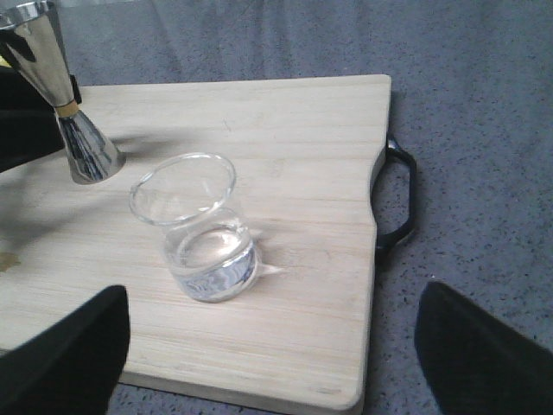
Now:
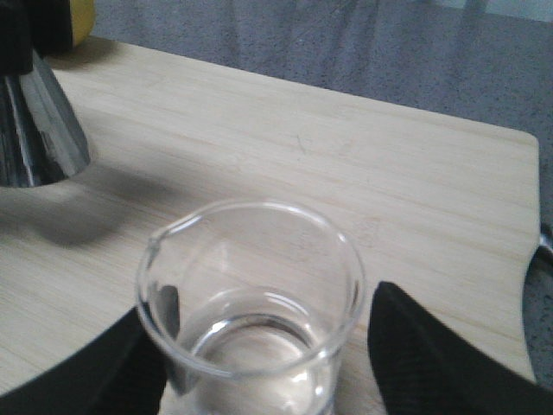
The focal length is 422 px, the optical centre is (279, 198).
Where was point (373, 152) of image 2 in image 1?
[277, 117]
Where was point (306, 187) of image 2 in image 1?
[234, 152]
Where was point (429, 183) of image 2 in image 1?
[315, 127]
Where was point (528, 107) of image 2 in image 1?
[396, 53]
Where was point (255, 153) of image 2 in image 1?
[196, 140]
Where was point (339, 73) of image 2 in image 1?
[253, 64]
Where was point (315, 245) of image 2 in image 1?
[243, 184]
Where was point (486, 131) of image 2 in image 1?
[354, 81]
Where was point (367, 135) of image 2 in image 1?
[272, 106]
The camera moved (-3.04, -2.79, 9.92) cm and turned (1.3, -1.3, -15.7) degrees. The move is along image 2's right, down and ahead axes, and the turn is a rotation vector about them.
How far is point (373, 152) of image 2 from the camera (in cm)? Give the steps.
In image 1: (277, 117)
Lens distortion: small
With the camera's turn undone = (277, 117) rotated by (-1.3, 1.3, 15.7) degrees = (307, 130)
Shift in x = 307 - 373 = -66 px
Pixels from centre = 307 - 279 = 28 px
Depth = (focal length × move right - pixels from centre × move ahead) / shift = (422 × (-3.04) - 28 × 9.92) / (-66) = (-1282.88 - 277.76) / (-66) = -1560.64 / (-66) = 23.6 cm
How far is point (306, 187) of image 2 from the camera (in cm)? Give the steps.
In image 1: (234, 152)
Lens distortion: small
With the camera's turn undone = (234, 152) rotated by (-1.3, 1.3, 15.7) degrees = (256, 153)
Shift in x = 256 - 306 = -50 px
Pixels from centre = 256 - 279 = -23 px
Depth = (focal length × move right - pixels from centre × move ahead) / shift = (422 × (-3.04) - (-23) × 9.92) / (-50) = (-1282.88 - (-228.16)) / (-50) = -1054.72 / (-50) = 21.1 cm
